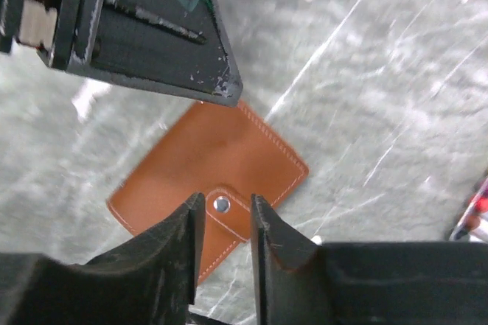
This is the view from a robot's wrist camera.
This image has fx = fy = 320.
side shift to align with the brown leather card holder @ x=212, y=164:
0.01 m left
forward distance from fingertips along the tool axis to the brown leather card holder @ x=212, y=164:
0.04 m
